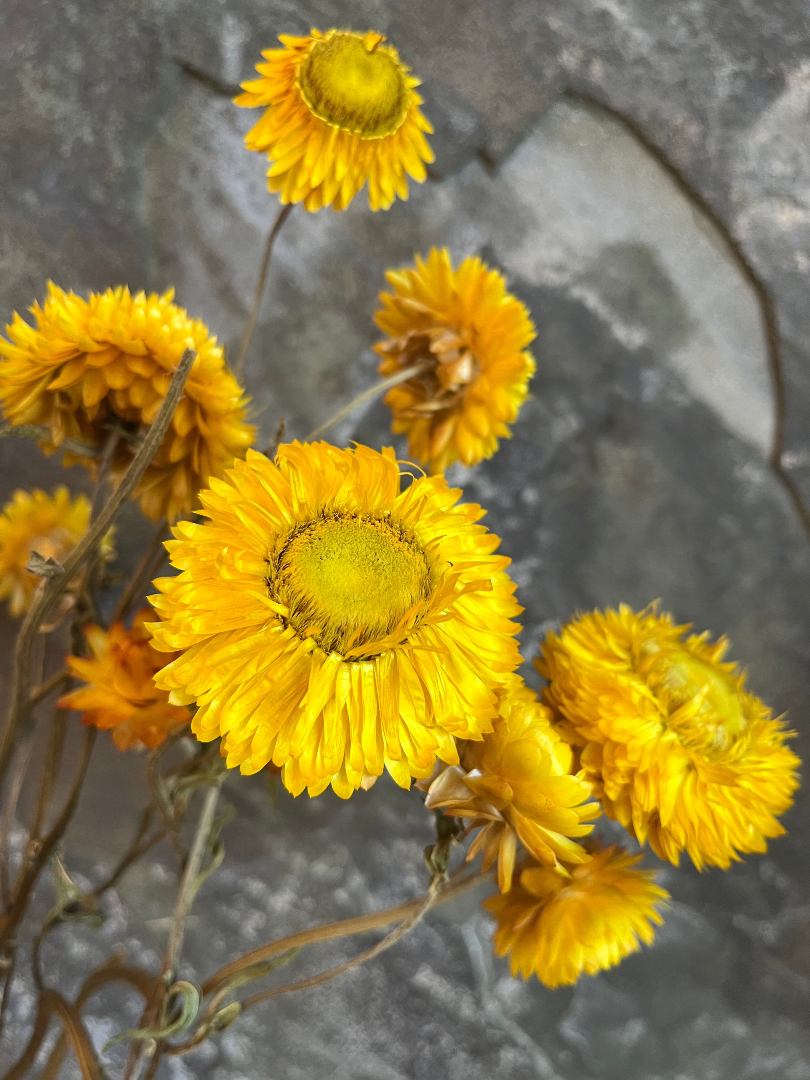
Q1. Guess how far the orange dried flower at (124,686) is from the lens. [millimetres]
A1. 122 millimetres

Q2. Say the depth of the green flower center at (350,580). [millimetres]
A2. 102 millimetres

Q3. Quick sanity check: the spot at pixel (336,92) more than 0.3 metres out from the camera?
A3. no

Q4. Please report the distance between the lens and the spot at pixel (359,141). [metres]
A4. 0.127 metres

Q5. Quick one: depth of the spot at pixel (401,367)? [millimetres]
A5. 152 millimetres

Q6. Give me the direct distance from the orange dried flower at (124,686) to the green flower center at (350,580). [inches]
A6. 1.8 inches

